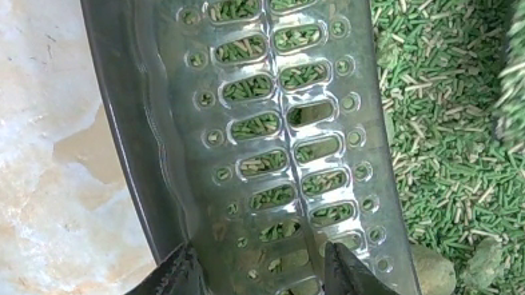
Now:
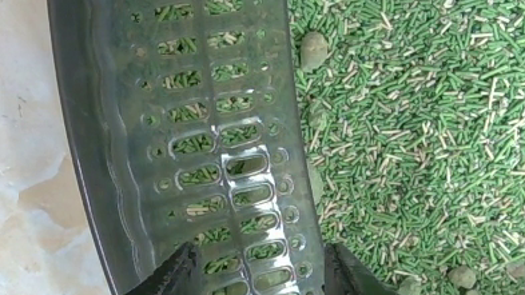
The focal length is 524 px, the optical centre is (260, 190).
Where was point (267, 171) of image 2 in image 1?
[336, 119]
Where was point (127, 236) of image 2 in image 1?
[173, 198]
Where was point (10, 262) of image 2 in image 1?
[47, 220]
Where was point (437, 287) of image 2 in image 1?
[520, 249]
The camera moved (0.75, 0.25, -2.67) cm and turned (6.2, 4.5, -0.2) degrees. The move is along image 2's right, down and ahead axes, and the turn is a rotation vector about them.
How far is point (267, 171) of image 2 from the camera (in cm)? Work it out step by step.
In image 1: (336, 119)
Lens distortion: small
With the camera's turn undone = (336, 119) rotated by (-6.2, -4.5, 0.2) degrees = (294, 177)
Parallax in x = 294 - 267 = 27 px
Pixels from centre = 294 - 260 = 34 px
Depth = (focal length * move right - pixels from centre * move ahead) / parallax = (524 * 0.75 - 34 * (-2.67)) / 27 = (393 - (-90.78)) / 27 = 483.78 / 27 = 17.9 cm
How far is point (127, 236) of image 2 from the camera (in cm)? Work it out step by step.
In image 1: (173, 198)
Lens distortion: small
With the camera's turn undone = (173, 198) rotated by (-6.2, -4.5, 0.2) degrees = (129, 255)
Parallax in y = 255 - 236 = 19 px
Pixels from centre = 255 - 190 = 65 px
Depth = (focal length * move down - pixels from centre * move ahead) / parallax = (524 * 0.25 - 65 * (-2.67)) / 19 = (131 - (-173.55)) / 19 = 304.55 / 19 = 16.0 cm
